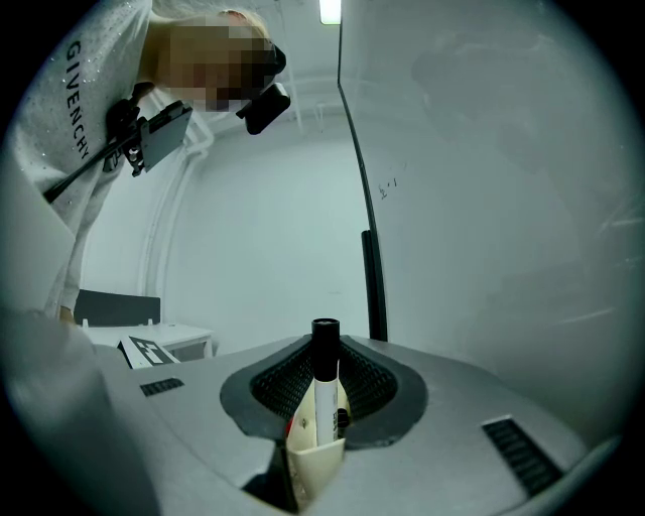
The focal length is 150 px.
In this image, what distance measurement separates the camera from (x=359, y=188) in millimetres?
1574

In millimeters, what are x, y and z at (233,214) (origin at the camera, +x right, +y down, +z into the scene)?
(-1040, -500, 1576)

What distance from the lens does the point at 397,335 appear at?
0.152 meters

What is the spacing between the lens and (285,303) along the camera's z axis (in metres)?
1.349

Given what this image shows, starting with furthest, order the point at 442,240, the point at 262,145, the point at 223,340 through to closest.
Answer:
1. the point at 262,145
2. the point at 223,340
3. the point at 442,240

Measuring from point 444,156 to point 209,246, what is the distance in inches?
78.59

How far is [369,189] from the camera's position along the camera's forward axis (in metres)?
0.227

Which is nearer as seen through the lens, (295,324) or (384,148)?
(384,148)

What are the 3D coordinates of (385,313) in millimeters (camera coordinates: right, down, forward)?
(81, 74, 184)

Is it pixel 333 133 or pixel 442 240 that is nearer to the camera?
pixel 442 240

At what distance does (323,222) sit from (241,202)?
1007mm

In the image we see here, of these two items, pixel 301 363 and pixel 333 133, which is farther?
pixel 333 133

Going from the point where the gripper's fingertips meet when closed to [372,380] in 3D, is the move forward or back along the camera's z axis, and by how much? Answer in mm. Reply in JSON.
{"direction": "back", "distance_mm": 42}

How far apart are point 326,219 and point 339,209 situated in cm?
17.8

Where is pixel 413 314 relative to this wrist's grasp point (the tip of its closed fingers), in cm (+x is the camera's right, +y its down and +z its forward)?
(9.0, 0.0, 1.7)

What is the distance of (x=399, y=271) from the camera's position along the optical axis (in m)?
0.151

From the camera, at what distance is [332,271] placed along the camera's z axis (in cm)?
139.7

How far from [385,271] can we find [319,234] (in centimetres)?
131.8

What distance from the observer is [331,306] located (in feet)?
4.360

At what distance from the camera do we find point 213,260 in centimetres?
146.8

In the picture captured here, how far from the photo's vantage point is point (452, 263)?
0.081 m

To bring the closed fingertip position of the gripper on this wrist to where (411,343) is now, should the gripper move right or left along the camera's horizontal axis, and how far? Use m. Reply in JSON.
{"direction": "right", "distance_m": 0.093}

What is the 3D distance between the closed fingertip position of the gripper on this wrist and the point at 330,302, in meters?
1.283

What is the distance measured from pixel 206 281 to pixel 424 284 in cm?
191.2

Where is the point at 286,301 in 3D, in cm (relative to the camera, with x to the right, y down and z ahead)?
(-33.9, 40.9, 135.2)

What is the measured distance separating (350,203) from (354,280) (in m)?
0.804

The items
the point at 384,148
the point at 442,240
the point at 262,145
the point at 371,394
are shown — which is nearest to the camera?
the point at 371,394
